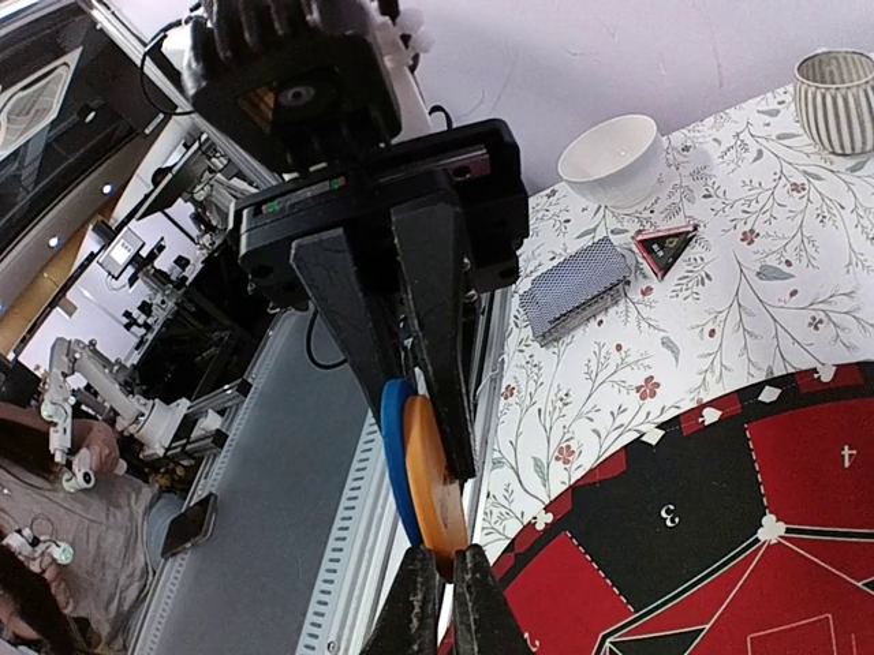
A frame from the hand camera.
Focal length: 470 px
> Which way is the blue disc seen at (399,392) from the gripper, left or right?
Left, that's it.
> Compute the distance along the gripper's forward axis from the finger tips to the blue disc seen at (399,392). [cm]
It's 3.0cm.
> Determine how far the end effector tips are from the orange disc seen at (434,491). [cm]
1.7cm from the fingertips.
